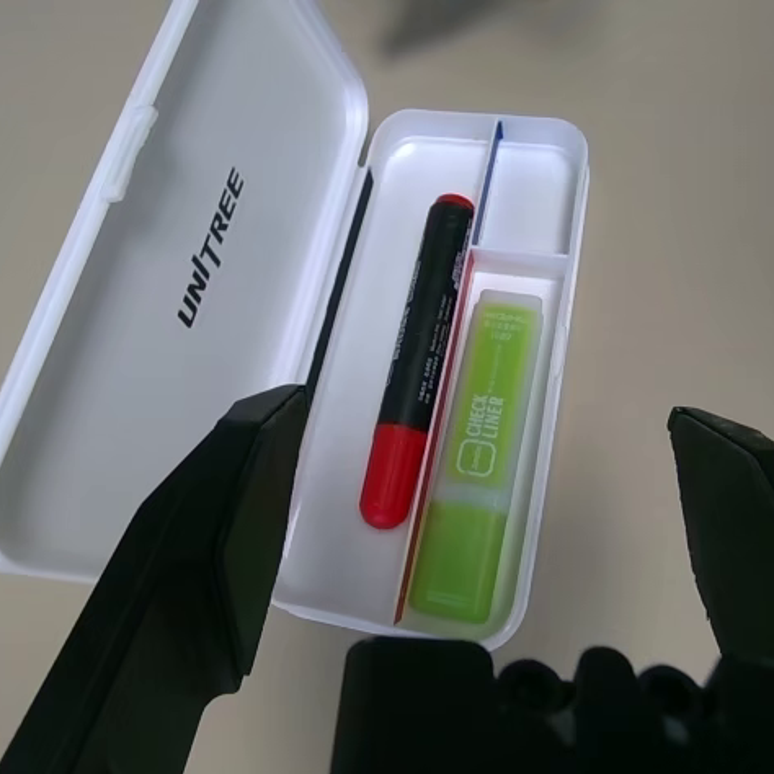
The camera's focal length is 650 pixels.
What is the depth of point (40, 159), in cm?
30.4
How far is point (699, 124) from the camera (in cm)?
26.0
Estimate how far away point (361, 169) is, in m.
0.258
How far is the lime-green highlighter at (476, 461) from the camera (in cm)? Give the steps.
Real span ≈ 11.3 cm
Edges: (447, 616), (508, 292)
Span in pixels = √((508 - 447)² + (616 - 292)²) = 330 px
Distance from the camera = focal length · real span / span in pixels = 650 · 11.3 / 330 = 22.3 cm
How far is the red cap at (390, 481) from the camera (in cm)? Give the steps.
Real span ≈ 3.5 cm
Edges: (381, 528), (403, 425)
Span in pixels = √((403 - 381)² + (528 - 425)²) = 105 px
Distance from the camera = focal length · real span / span in pixels = 650 · 3.5 / 105 = 21.7 cm
